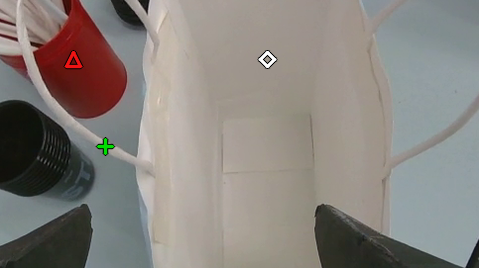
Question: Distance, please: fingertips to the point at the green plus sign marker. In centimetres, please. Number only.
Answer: 6.0

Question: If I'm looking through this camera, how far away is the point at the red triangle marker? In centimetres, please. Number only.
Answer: 41.8

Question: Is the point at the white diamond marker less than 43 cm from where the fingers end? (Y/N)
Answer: Y

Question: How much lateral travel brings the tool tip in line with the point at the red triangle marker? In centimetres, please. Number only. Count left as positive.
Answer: 14.0

